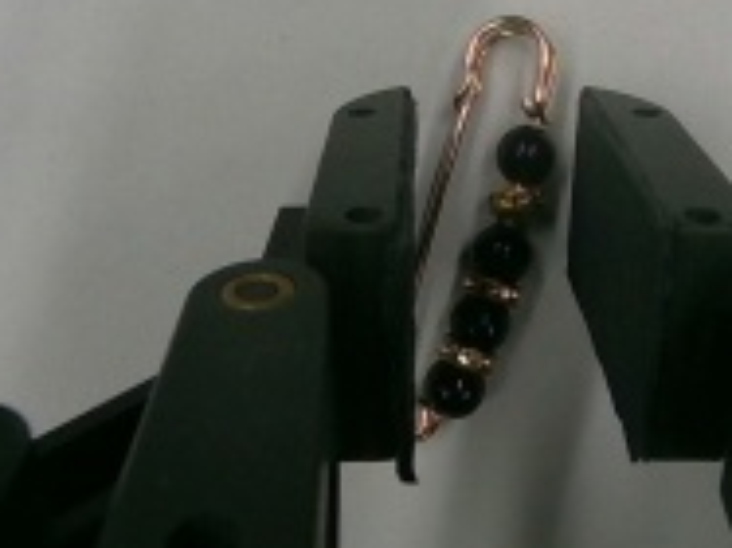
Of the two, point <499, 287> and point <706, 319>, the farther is point <499, 287>.
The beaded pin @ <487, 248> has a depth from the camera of 10.6 cm.
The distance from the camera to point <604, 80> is 10.9 cm.
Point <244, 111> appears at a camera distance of 11.7 cm.
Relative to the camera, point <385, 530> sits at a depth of 11.6 cm.
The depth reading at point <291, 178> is 11.6 cm.
